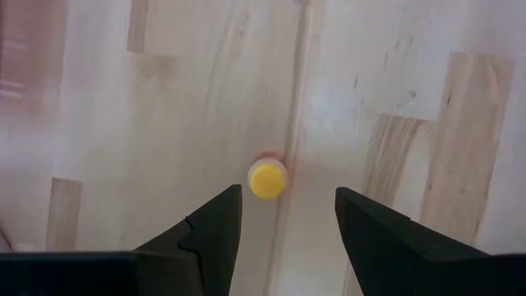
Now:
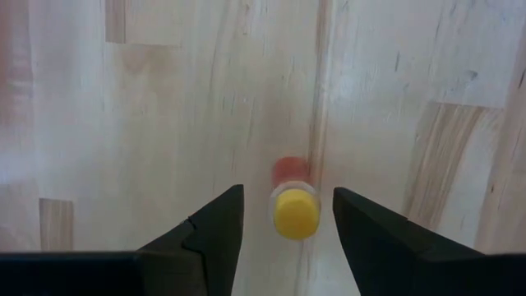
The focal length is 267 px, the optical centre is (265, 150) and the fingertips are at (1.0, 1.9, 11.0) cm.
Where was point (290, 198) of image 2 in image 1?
[263, 168]
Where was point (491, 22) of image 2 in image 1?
[426, 56]
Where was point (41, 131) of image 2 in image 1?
[63, 121]
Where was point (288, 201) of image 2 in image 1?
[261, 170]
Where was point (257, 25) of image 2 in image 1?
[249, 46]
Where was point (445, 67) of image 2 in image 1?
[392, 88]
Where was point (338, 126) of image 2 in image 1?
[309, 129]
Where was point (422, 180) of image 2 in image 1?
[375, 177]
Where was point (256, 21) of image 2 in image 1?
[248, 44]
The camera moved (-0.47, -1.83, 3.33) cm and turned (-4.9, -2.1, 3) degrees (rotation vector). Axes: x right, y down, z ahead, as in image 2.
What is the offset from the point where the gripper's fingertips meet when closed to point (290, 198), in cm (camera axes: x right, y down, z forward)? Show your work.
In image 1: (263, 168)
Lens distortion: small
Corrected for the turn = (263, 168) rotated by (4.9, 2.1, -3) degrees = (273, 145)
Disparity in y = 145 - 198 = -53 px
Pixels from centre = 145 - 150 = -5 px
Depth = (focal length × move down - pixels from centre × move ahead) / disparity = (267 × (-1.83) - (-5) × 3.33) / (-53) = (-488.61 - (-16.65)) / (-53) = -471.96 / (-53) = 8.9 cm
Right of the camera = (x - centre x) × depth / focal length = (290 - 265) × 8.9 / 267 = 0.8 cm
Down from the camera = (y - centre y) × depth / focal length = (198 - 150) × 8.9 / 267 = 1.6 cm
From the fingertips = (right, down, depth) - fingertips = (0.8, 1.6, 8.9) - (1.0, 1.9, 11.0) = (-0.2, -0.3, -2.1) cm
Would closing now pinch that exact spot? yes
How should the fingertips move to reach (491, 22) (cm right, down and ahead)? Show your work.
In image 1: (426, 56)
Lens distortion: small
Corrected for the turn = (426, 56) rotated by (4.9, 2.1, -3) degrees = (440, 18)
Disparity in x = 440 - 491 = -51 px
Pixels from centre = 440 - 265 = 175 px
Depth = (focal length × move right - pixels from centre × move ahead) / disparity = (267 × (-0.47) - 175 × 3.33) / (-51) = (-125.49 - 582.75) / (-51) = -708.24 / (-51) = 13.9 cm
Right of the camera ≈ 11.9 cm
Down from the camera ≈ -6.8 cm
From the fingertips = (right, down, depth) - fingertips = (11.9, -6.8, 13.9) - (1.0, 1.9, 11.0) = (10.9, -8.7, 2.9) cm
Would closing now pinch that exact spot? no
